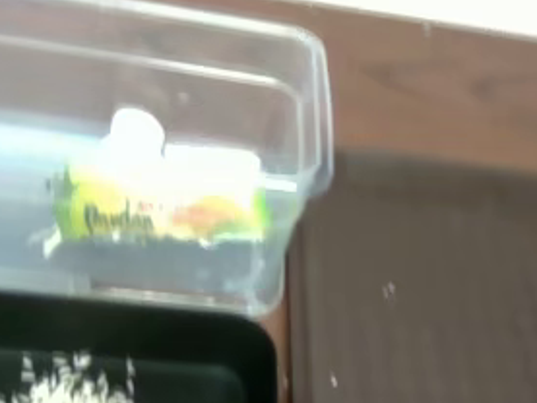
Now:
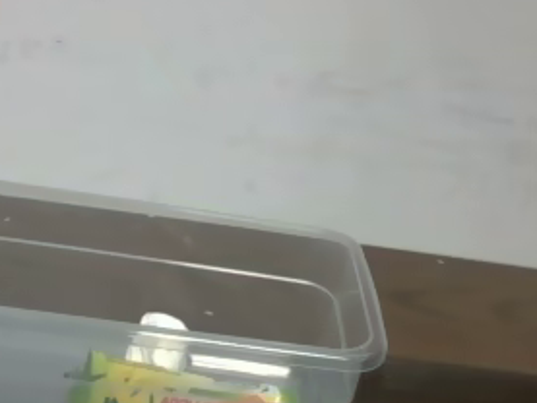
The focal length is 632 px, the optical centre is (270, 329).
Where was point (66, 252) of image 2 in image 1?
[33, 46]
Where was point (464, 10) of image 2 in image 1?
out of view
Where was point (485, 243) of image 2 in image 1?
[477, 6]
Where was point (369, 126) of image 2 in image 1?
out of view
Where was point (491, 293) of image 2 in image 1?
[472, 68]
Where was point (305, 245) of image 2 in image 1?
[271, 42]
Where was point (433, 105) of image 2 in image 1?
out of view
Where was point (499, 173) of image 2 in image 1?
out of view
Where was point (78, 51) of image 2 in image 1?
out of view
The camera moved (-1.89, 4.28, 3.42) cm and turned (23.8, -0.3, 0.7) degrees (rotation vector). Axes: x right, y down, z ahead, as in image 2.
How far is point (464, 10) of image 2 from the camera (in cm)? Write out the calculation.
Same point in image 1: out of view, so can't triangulate
Estimated depth ~ 51.9 cm
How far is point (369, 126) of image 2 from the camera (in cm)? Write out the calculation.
Same point in image 1: out of view, so can't triangulate
Estimated depth ~ 56.4 cm
